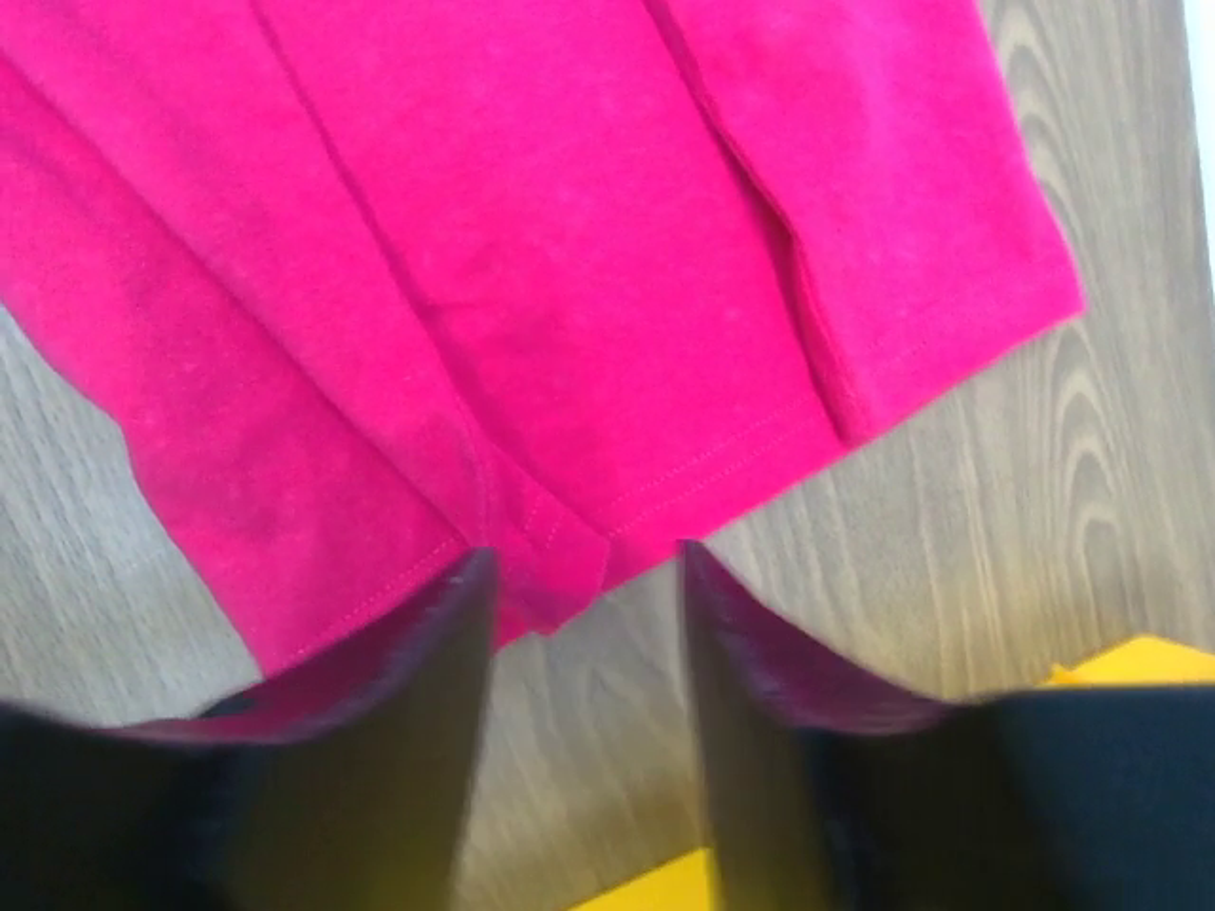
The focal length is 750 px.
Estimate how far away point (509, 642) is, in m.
0.207
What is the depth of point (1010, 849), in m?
0.030
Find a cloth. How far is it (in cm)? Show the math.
Position in the image: (542, 279)
Edge pixels: (29, 335), (1033, 335)
Apparent size = 1033 − 29 = 1004 px
Real size ≈ 25.8 cm
Depth = focal length × real size / apparent size = 750 × 25.8 / 1004 = 19.3 cm
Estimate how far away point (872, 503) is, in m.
0.229
